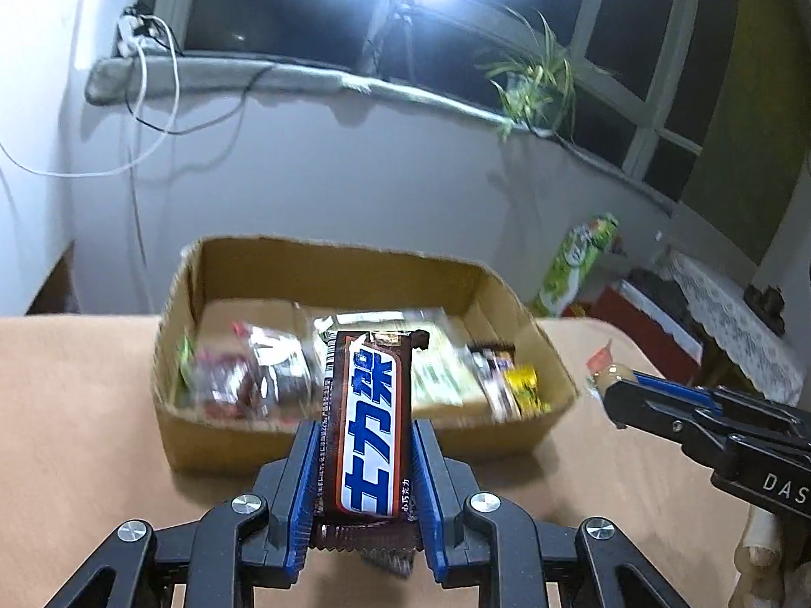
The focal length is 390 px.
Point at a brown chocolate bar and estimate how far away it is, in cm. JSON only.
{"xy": [364, 507], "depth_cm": 9.6}
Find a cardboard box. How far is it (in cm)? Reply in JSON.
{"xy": [263, 281], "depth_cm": 30.3}
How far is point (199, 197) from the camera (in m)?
0.597
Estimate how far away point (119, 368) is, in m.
0.230
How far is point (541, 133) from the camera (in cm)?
67.1
